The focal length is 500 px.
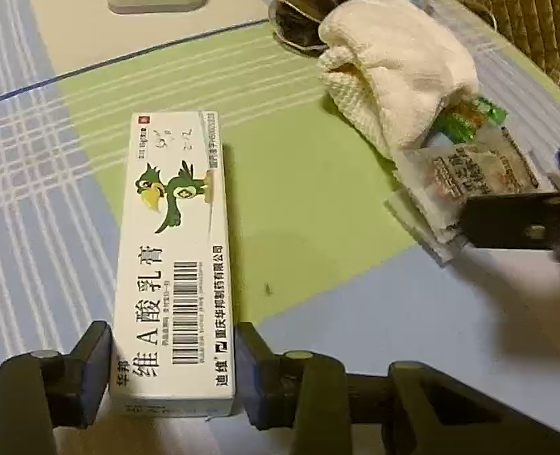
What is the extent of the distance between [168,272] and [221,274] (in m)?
0.017

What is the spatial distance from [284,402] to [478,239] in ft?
0.377

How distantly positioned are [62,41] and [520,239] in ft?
0.886

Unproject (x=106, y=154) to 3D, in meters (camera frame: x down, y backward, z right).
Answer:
(-0.035, -0.227, -0.082)

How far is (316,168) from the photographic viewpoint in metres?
0.240

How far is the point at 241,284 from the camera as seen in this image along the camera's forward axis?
0.199m

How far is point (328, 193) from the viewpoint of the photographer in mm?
232

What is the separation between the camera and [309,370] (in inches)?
3.88

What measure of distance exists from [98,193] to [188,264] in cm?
8.1

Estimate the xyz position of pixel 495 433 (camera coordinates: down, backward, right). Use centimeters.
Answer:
(3.3, -7.1, 3.7)

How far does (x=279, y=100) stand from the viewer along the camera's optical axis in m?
0.264

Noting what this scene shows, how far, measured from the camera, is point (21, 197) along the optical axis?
20.6cm

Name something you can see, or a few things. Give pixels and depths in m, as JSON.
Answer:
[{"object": "green bird", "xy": [188, 190], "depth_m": 0.174}]

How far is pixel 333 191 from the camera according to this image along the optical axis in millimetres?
233

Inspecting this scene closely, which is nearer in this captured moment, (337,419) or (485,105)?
(337,419)

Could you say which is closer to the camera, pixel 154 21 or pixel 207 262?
pixel 207 262

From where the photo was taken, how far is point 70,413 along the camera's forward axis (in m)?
0.096

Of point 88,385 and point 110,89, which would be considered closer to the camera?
point 88,385
